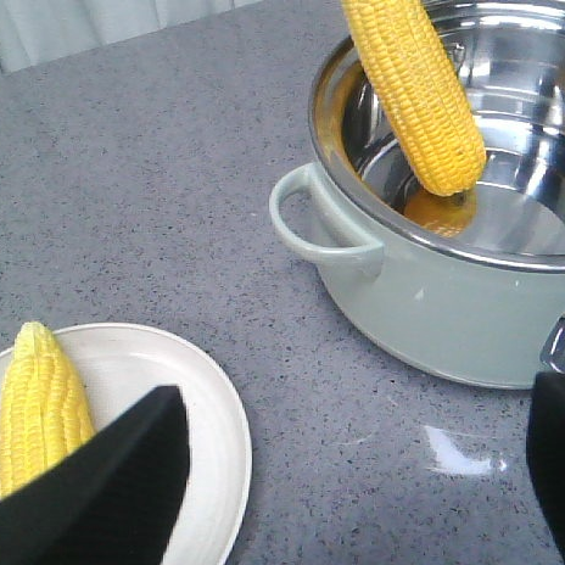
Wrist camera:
If we want the gripper farther from the corn cob, do we nudge it right or left? Answer: left
With the corn cob as reference, answer right or left: where is the white plate at column 123, row 359 in the image? Answer: left
To land on the corn cob, should the white plate at column 123, row 359 move up or down on screen? Answer: up
